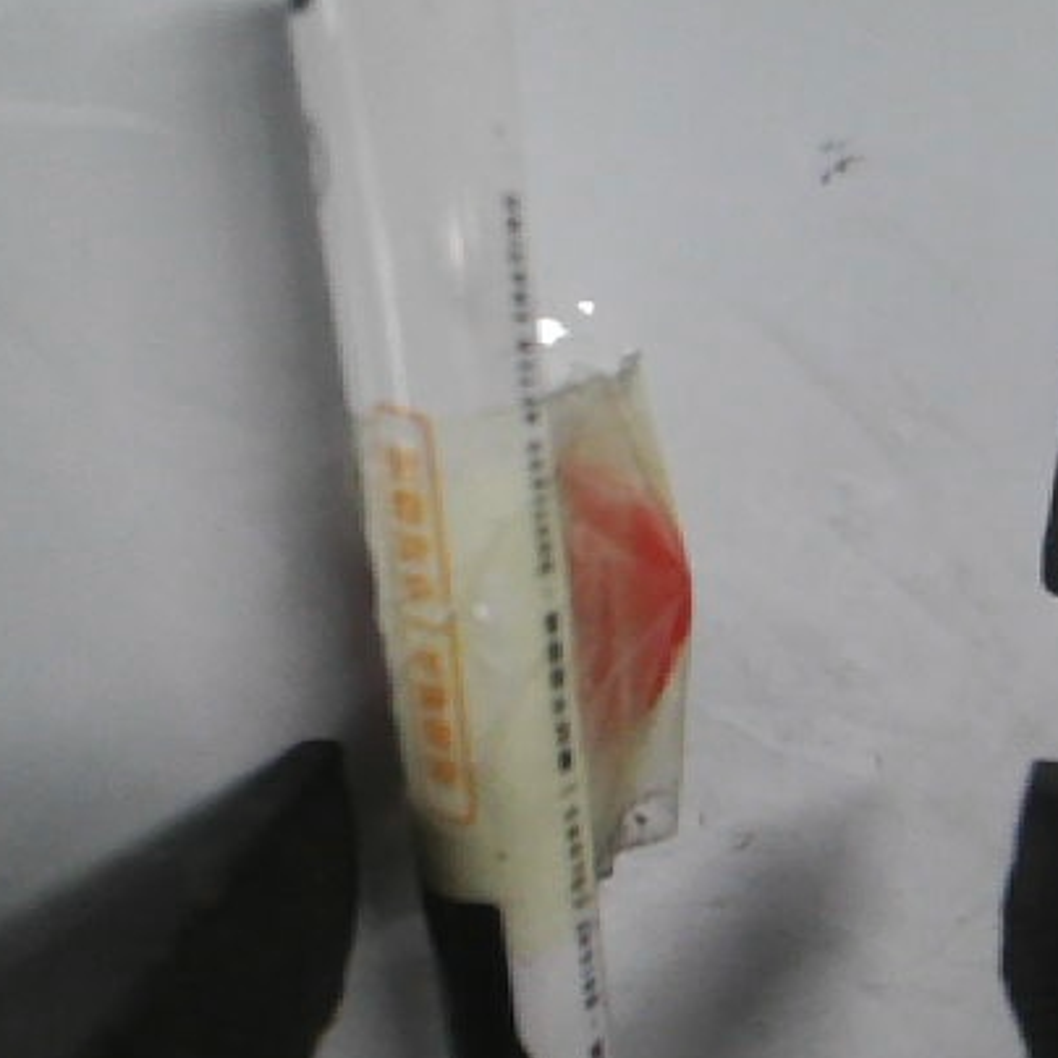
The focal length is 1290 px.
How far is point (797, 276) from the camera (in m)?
0.13
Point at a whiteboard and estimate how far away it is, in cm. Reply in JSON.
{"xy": [839, 140], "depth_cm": 12.7}
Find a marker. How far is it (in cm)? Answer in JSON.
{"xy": [401, 40], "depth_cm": 8.7}
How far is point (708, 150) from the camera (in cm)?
12.3
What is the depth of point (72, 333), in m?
0.11
